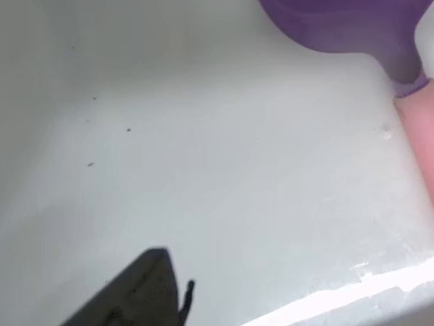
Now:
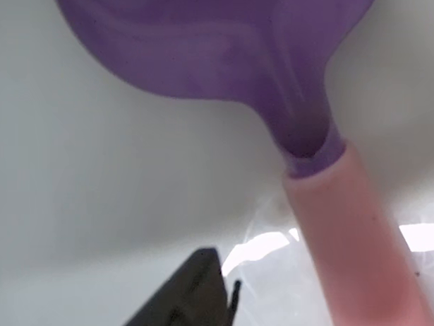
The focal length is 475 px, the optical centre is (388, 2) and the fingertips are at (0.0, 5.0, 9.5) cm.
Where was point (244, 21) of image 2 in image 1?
[365, 8]
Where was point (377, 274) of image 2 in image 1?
out of view
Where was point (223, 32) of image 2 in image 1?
[353, 14]
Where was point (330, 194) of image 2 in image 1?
[422, 106]
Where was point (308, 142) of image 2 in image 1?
[408, 76]
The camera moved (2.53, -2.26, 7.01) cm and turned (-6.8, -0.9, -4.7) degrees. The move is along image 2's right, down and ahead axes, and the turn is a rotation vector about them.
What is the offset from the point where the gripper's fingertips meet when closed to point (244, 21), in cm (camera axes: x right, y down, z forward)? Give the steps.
Match in image 1: (365, 8)
Lens distortion: small
Corrected for the turn = (365, 8) rotated by (6.8, 0.9, 4.7) degrees = (374, -50)
Parallax in x = 374 − 244 = 130 px
Pixels from centre = 374 − 388 = -14 px
Depth = (focal length × move right − pixels from centre × move ahead) / parallax = (475 × 2.53 − (-14) × 7.01) / 130 = (1201.75 − (-98.14)) / 130 = 1299.89 / 130 = 10.0 cm
Right of the camera = (x − centre x) × depth / focal length = (244 − 388) × 10.0 / 475 = -3.0 cm
Down from the camera = (y − centre y) × depth / focal length = (21 − 2) × 10.0 / 475 = 0.4 cm
Offset = (right, down, depth) − fingertips = (-3.0, 0.4, 10.0) − (0.0, 5.0, 9.5) = (-3.0, -4.6, 0.5) cm
Is that point where the fingertips would close? no
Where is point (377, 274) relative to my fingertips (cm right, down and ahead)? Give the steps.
Match in image 1: out of view, so can't triangulate
Depth by eye ≈ 10.1 cm
Right of the camera ≈ -0.2 cm
Down from the camera ≈ 5.4 cm
Offset = (right, down, depth) − fingertips = (-0.2, 5.4, 10.1) − (0.0, 5.0, 9.5) = (-0.2, 0.4, 0.6) cm
Is that point where the fingertips would close? yes
